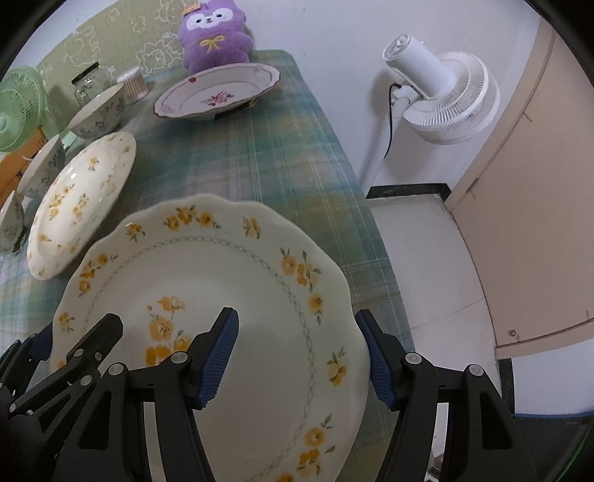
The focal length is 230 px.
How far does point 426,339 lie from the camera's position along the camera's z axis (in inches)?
31.50

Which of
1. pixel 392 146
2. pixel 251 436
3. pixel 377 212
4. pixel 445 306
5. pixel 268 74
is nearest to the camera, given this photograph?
pixel 251 436

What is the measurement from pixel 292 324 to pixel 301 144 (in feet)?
0.564

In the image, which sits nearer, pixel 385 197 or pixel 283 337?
pixel 283 337

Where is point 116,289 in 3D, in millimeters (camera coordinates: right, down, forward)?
(-134, 26, 131)

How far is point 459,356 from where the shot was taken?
0.750m

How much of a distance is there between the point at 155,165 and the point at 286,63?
31.6 centimetres

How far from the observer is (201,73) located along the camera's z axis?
257mm

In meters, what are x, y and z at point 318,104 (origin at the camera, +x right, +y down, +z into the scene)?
(0.029, -0.192, 0.247)

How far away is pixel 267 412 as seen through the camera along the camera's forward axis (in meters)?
0.103

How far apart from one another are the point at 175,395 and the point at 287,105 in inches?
11.77

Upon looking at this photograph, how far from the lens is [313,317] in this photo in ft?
0.372

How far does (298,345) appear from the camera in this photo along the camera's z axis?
0.115m

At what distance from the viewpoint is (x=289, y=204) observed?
177 mm

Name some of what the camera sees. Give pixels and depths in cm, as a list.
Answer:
- white fan (441, 96): 33.1 cm
- pink-flowered dish (218, 96): 25.6 cm

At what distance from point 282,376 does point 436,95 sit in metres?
0.571

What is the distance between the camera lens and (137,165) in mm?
209

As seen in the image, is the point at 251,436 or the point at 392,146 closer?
the point at 251,436
